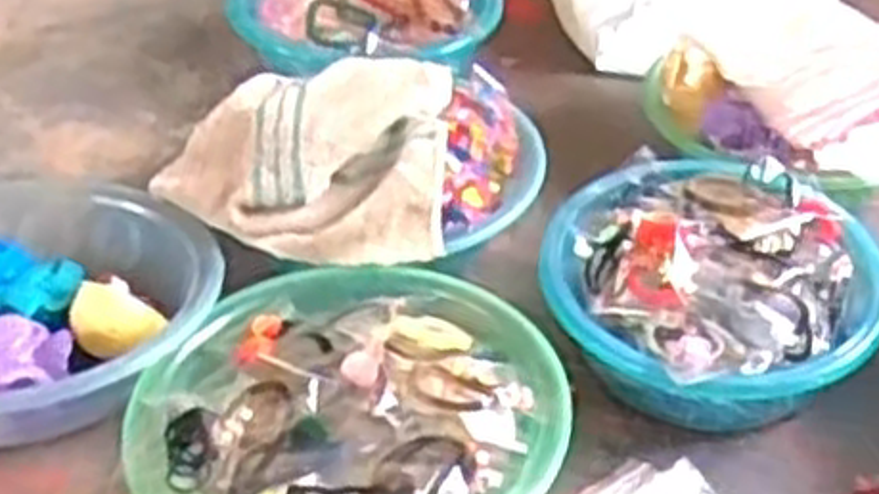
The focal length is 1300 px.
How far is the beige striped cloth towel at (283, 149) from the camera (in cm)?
88.5
